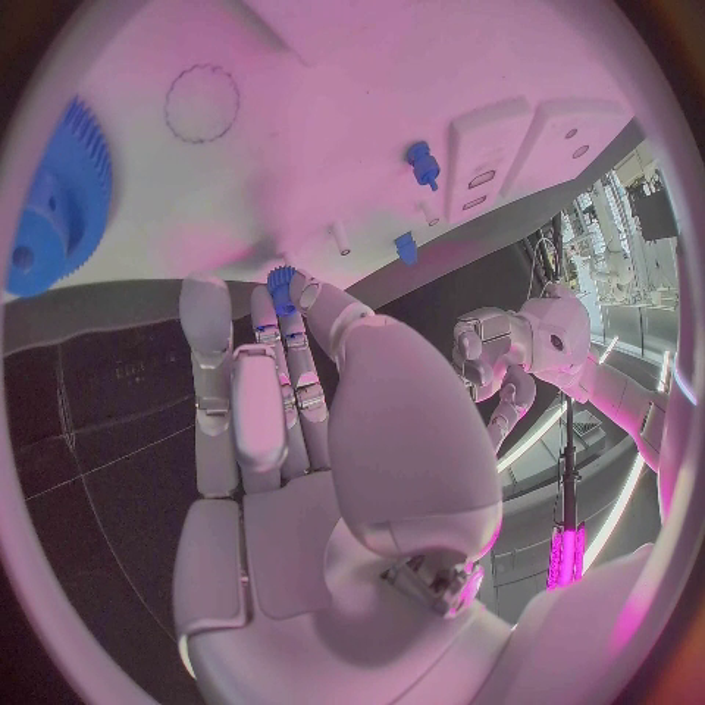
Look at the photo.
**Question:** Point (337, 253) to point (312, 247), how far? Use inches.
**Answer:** 1.4 inches.

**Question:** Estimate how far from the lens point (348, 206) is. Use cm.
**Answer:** 11.8 centimetres.

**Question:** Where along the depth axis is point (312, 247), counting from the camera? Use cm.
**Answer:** 15.0 centimetres.

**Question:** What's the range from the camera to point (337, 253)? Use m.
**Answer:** 0.180 metres.

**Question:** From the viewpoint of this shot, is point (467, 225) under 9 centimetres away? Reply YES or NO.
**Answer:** NO.

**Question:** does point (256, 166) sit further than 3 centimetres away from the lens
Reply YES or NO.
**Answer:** YES.

